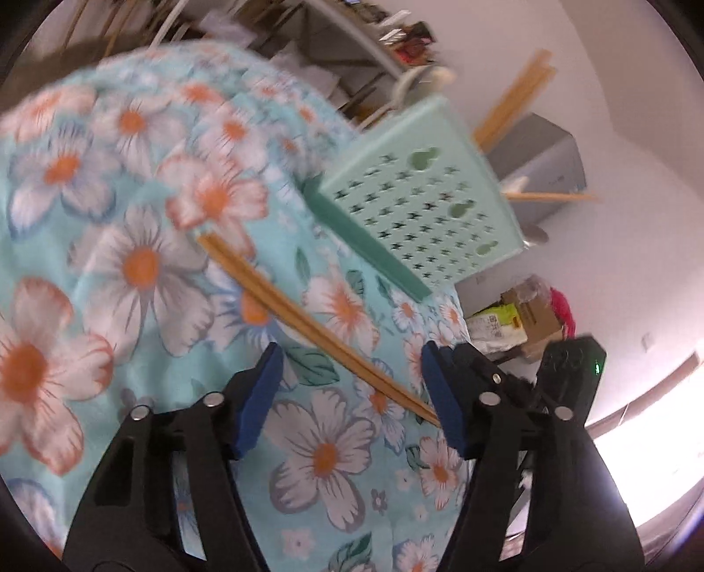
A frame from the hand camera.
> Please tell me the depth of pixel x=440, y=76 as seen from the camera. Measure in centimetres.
14.8
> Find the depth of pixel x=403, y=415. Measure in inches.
6.7
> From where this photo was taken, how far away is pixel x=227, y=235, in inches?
5.0
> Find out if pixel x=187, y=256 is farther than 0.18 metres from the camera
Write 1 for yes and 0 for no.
0
